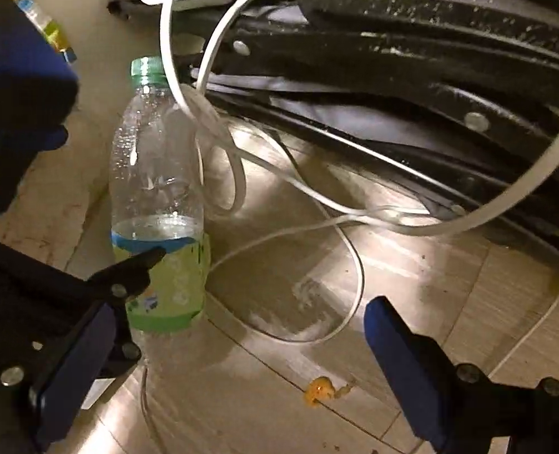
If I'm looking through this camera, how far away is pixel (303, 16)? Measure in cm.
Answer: It's 11 cm away.
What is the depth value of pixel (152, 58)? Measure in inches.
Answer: It's roughly 7 in from the lens.
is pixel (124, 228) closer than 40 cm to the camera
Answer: Yes
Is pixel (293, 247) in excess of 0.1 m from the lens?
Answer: Yes
